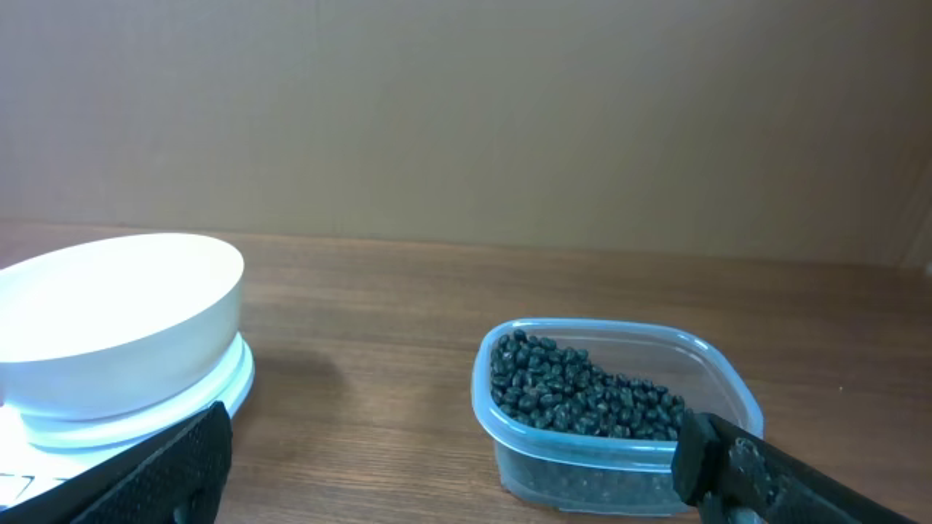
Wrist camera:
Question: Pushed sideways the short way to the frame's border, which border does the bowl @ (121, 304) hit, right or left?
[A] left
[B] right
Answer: A

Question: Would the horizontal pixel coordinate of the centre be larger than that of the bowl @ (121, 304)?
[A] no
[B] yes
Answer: B

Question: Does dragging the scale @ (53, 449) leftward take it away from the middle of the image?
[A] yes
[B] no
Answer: A

